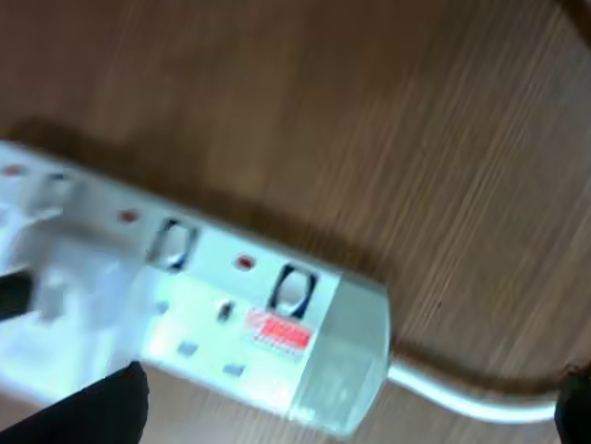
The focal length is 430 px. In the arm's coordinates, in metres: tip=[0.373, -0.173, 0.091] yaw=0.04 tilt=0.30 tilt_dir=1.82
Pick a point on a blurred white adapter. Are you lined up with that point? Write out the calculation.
Blurred white adapter: pixel (47, 352)
Going straight down, the gripper lands at: (367, 289)
Offset right in the picture ≈ -0.114 m
Offset up in the picture ≈ -0.016 m
Picture right, in the arm's axes = (cos(yaw), sin(yaw)) = (cos(0.04), sin(0.04)) = (0.999, 0.040)
Picture up, in the arm's axes = (-sin(yaw), cos(yaw)) = (-0.040, 0.999)
Move = offset right × picture right + offset up × picture up = -0.114 × (0.999, 0.040) + (-0.016) × (-0.040, 0.999) = (-0.113, -0.021) m
New position = tip + move = (0.373, -0.173) + (-0.113, -0.021) = (0.260, -0.194) m
Distance to move = √((-0.113)² + (-0.021)²) = 0.115 m
Lined up (within 0.02 m)? 0.115 ≥ 0.02, so no
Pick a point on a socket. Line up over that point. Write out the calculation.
Socket: pixel (200, 296)
Going straight down, the gripper lands at: (367, 289)
Offset right in the picture ≈ -0.070 m
Offset up in the picture ≈ -0.003 m
Picture right, in the arm's axes = (cos(yaw), sin(yaw)) = (cos(0.04), sin(0.04)) = (0.999, 0.040)
Picture up, in the arm's axes = (-sin(yaw), cos(yaw)) = (-0.040, 0.999)
Move = offset right × picture right + offset up × picture up = -0.070 × (0.999, 0.040) + (-0.003) × (-0.040, 0.999) = (-0.070, -0.006) m
New position = tip + move = (0.373, -0.173) + (-0.070, -0.006) = (0.303, -0.179) m
Distance to move = √((-0.070)² + (-0.006)²) = 0.070 m
Lined up before the move (within 0.02 m)? 0.070 ≥ 0.02, so no
